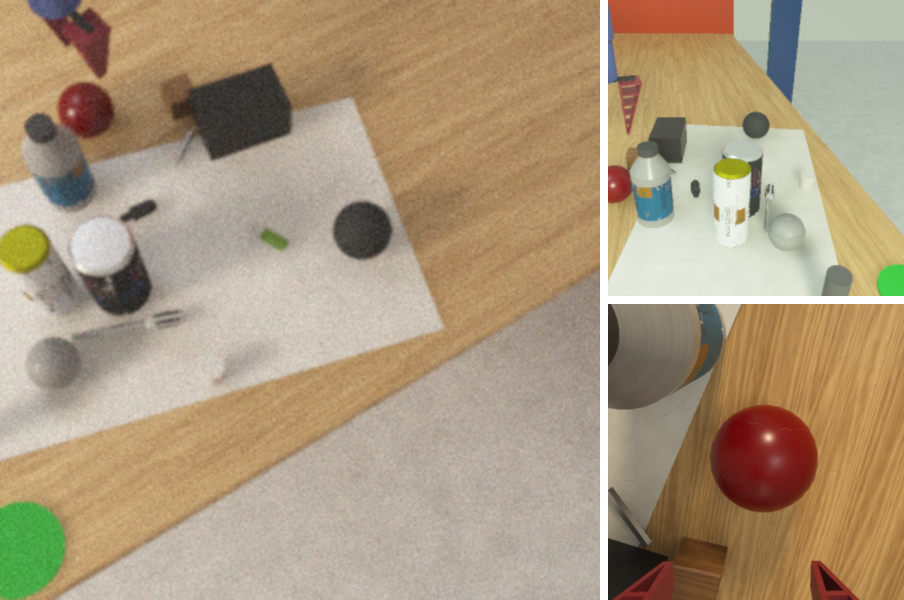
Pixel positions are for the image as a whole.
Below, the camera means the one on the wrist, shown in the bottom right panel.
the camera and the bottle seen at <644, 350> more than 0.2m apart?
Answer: No
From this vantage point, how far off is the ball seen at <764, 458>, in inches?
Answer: Around 6.8in.
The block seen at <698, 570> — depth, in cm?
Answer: It's 23.5cm away.
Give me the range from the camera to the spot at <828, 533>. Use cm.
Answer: Close to 26.1cm.
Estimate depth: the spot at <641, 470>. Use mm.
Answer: Approximately 248mm.
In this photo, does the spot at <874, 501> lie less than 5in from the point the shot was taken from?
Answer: No
